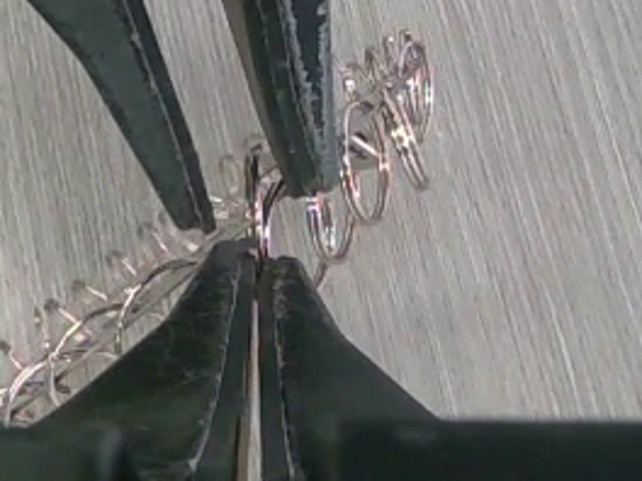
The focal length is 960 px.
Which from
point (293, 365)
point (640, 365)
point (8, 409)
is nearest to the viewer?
point (293, 365)

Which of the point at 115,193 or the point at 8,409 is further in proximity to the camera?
the point at 115,193

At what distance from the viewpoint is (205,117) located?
0.369 m

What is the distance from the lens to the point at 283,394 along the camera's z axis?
9.0cm

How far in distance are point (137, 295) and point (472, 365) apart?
0.134 m

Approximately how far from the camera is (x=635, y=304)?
408 mm

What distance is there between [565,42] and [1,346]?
0.268 metres

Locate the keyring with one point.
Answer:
(353,171)

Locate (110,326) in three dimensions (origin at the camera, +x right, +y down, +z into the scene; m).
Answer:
(-0.074, 0.030, 0.333)

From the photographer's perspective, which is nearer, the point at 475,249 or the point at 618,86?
the point at 475,249

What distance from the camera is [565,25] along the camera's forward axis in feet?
1.385

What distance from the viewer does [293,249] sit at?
37.0 centimetres

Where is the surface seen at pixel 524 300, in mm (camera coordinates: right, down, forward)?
(82, 23, 394)

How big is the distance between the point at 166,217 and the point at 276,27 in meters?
0.243

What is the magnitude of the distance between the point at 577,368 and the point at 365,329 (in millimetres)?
90

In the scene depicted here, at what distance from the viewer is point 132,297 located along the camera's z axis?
0.345m

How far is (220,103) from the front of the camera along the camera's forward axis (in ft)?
1.218

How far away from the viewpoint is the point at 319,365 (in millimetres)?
97
